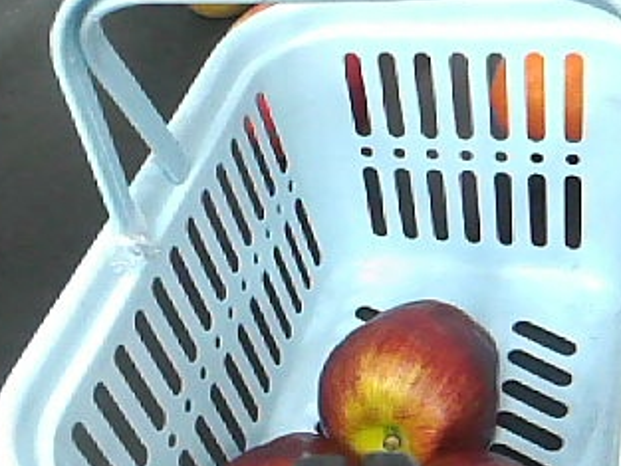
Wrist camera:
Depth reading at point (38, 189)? 63.9 cm
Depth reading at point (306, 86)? 45.0 cm
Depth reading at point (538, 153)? 45.1 cm
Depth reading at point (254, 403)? 44.0 cm
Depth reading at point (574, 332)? 45.8 cm
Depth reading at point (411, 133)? 45.9 cm
